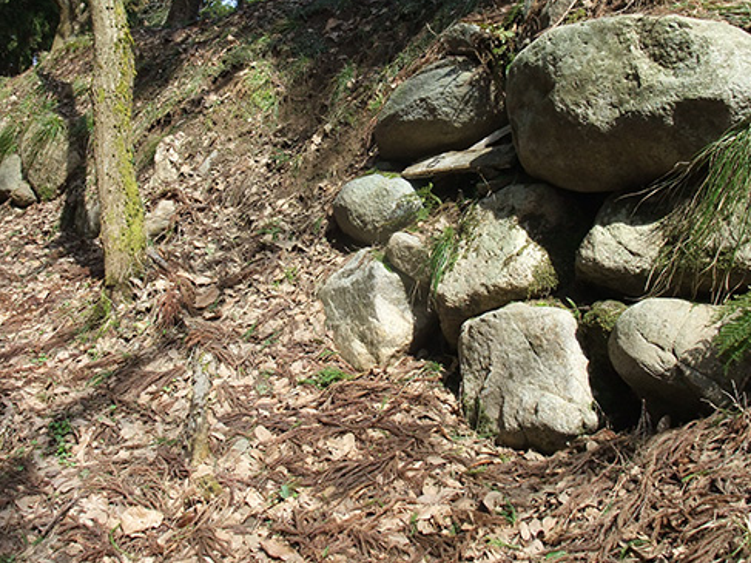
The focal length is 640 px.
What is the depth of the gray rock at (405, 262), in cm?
378.4
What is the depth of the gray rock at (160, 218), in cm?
522.7
